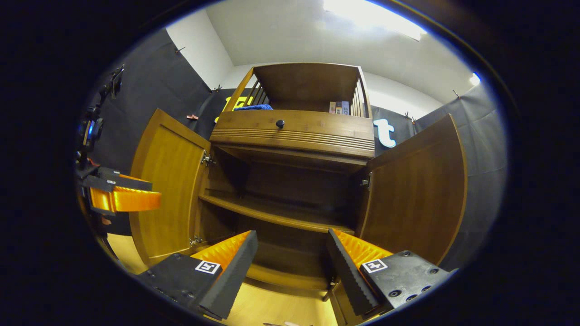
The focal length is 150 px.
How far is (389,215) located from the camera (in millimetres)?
228

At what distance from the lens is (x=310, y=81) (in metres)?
0.727

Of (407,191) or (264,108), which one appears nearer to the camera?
(407,191)

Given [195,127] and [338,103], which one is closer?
[338,103]

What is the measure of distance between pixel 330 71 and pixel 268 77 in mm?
377

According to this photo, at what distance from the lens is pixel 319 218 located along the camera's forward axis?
20.77 inches

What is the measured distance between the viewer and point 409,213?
0.170m

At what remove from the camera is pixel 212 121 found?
1089 millimetres

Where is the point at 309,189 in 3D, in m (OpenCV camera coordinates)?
(0.093, 0.139, 0.746)

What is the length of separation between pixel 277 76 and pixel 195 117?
0.823m

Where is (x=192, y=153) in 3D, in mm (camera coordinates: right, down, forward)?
(-314, -47, 385)

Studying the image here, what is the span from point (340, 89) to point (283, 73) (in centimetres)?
35.9

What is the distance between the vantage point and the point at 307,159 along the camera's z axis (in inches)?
17.58

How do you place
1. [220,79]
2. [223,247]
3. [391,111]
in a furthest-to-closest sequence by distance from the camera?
[220,79] > [391,111] > [223,247]

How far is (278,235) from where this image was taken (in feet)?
2.383

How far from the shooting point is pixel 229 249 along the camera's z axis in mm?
100

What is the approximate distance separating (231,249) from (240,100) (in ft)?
4.297

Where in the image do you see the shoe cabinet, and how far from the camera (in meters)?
[295, 131], 0.432 meters
